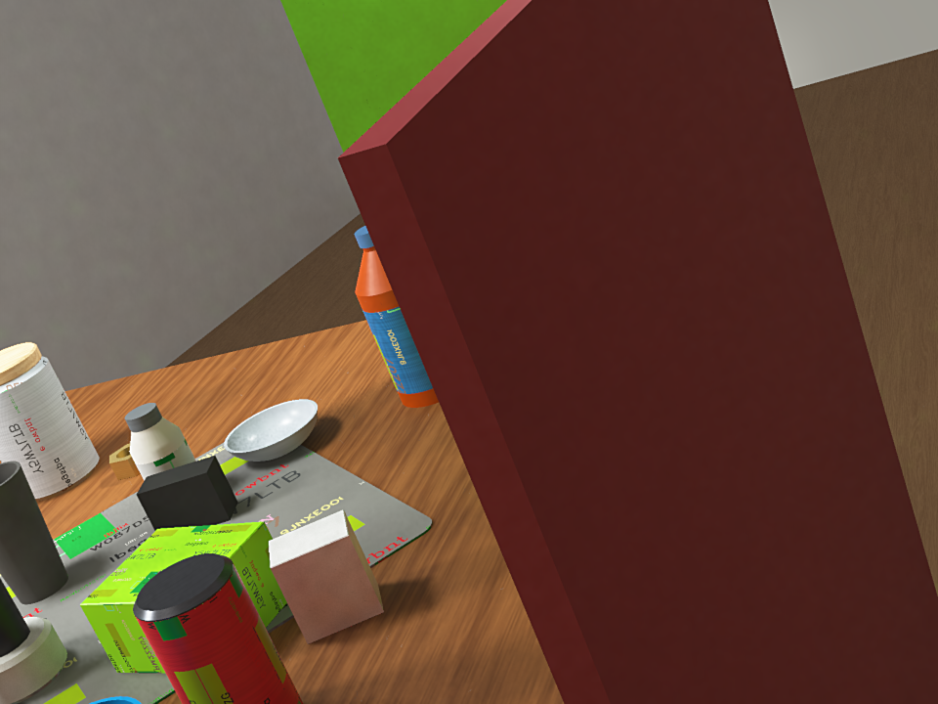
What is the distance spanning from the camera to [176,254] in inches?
199.16

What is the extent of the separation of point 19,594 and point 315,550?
381 mm

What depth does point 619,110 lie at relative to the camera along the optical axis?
0.767 metres

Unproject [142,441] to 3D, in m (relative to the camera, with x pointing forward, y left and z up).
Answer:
(1.229, 0.289, -0.079)

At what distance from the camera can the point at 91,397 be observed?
168.4 cm

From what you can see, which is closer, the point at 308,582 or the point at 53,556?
the point at 308,582

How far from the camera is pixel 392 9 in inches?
36.07

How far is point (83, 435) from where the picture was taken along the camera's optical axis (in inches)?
56.56

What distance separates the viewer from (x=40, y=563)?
118.7 cm

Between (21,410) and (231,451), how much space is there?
24.9cm

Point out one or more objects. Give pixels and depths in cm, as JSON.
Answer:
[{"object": "bowl", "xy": [273, 430], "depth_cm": 134.0}]

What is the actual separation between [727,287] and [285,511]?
1.493ft

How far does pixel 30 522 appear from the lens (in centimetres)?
117.8

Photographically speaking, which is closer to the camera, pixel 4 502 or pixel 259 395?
pixel 4 502

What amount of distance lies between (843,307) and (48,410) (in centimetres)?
79.4

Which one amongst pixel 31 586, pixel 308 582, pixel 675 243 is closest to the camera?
pixel 675 243

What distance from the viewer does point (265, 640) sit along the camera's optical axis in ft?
2.819

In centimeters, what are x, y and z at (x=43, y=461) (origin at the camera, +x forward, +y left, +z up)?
(140.0, 42.9, -11.0)
